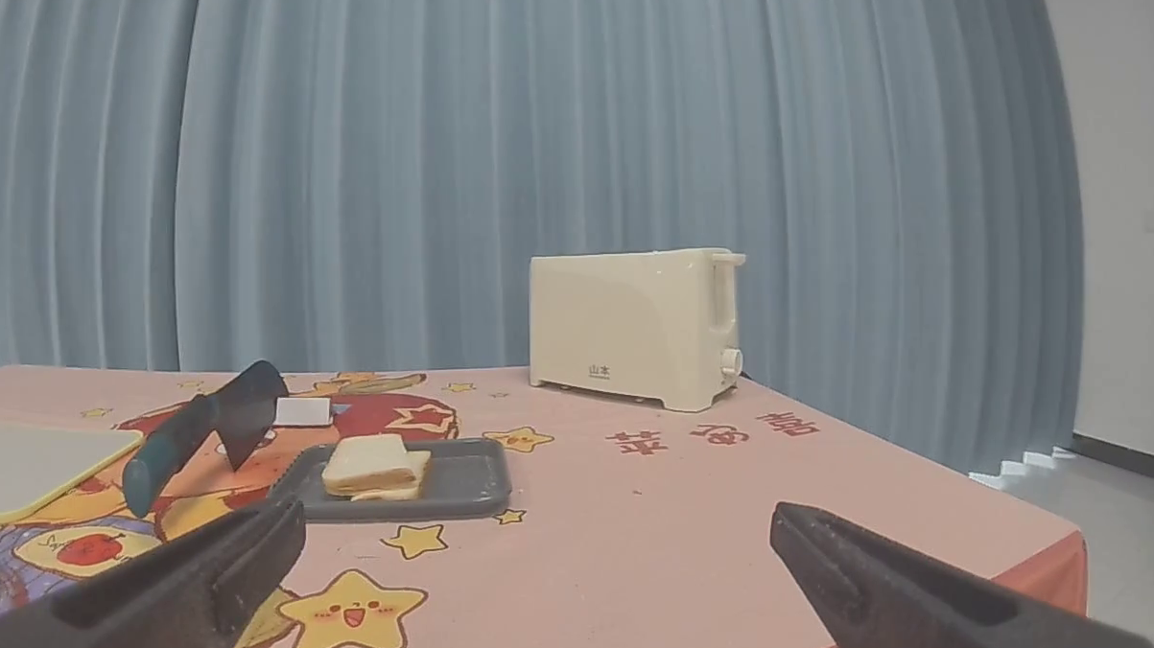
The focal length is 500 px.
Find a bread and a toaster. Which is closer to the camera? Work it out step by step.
Bread: at (371, 462), depth ≈ 29.5 cm
Toaster: at (636, 327), depth ≈ 49.7 cm
Depths: 29.5 < 49.7
Closer: bread
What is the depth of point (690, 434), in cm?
40.8
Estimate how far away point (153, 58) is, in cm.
106.9
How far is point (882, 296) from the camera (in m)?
1.282
